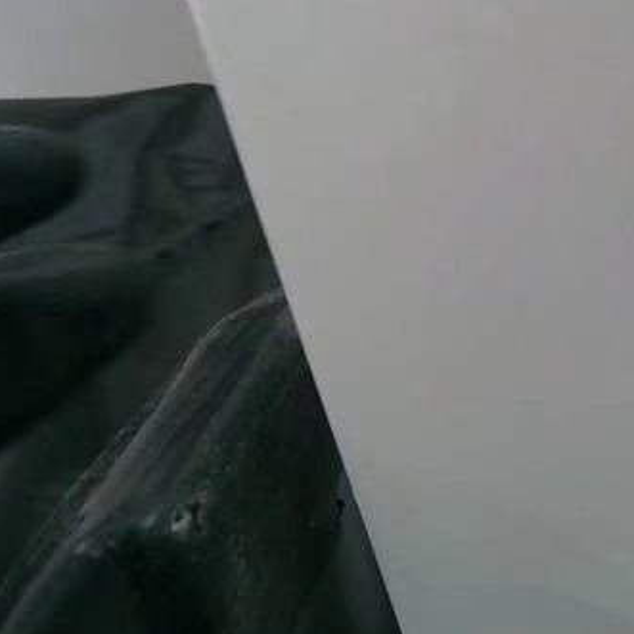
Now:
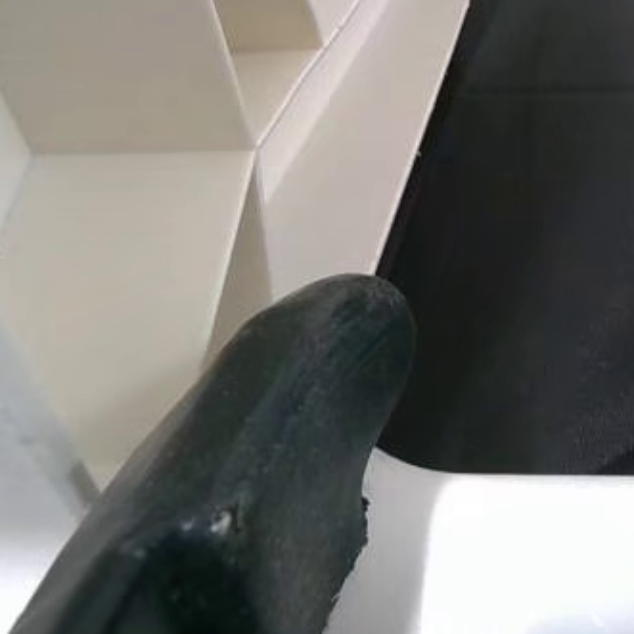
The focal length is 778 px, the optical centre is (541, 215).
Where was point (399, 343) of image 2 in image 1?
on the gripper
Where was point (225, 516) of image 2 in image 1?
on the gripper
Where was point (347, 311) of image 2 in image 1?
on the gripper
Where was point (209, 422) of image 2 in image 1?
on the gripper
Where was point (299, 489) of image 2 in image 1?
on the gripper
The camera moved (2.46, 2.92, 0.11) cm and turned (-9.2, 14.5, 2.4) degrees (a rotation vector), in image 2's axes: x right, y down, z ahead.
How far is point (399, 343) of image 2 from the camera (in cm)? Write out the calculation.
In image 1: it moves with the camera, so can't triangulate
Estimated depth ~ 9.3 cm
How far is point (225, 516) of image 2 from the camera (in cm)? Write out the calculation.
In image 1: it moves with the camera, so can't triangulate
Estimated depth ~ 6.0 cm
